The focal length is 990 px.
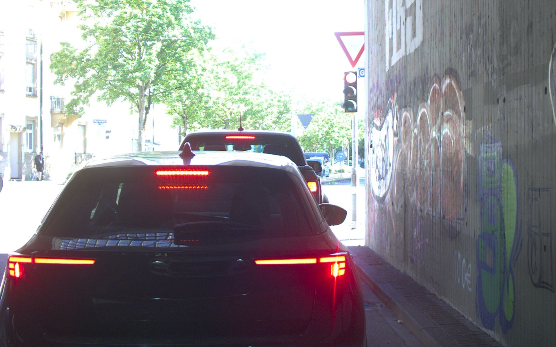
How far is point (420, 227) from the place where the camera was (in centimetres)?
1145

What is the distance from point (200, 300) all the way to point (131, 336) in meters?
0.34

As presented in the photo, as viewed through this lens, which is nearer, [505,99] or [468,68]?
[505,99]

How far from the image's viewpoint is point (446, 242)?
990 centimetres

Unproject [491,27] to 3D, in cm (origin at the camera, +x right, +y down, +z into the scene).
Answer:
(172, -113, 791)

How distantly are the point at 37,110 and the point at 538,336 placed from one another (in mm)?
54866

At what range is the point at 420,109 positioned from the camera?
37.6ft

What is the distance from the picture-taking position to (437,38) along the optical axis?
1030cm

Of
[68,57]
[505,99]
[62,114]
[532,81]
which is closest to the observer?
[532,81]

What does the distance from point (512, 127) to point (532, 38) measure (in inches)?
31.2

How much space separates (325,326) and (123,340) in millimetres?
911

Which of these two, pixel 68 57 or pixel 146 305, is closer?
pixel 146 305

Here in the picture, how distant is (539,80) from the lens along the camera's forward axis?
6.59 meters

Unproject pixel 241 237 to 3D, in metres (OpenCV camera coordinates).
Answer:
(-0.16, 0.30, 4.44)

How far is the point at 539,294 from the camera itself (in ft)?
21.6

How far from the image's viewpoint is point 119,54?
54.5m

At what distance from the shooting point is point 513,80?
7.23 metres

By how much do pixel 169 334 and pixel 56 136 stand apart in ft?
192

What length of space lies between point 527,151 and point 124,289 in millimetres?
3545

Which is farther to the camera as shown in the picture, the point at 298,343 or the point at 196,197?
the point at 196,197

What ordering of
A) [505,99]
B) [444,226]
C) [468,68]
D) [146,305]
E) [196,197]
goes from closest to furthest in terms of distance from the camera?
[146,305] → [196,197] → [505,99] → [468,68] → [444,226]

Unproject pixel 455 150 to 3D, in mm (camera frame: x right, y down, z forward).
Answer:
(1708, -185, 9455)

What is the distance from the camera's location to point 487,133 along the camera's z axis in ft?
26.7
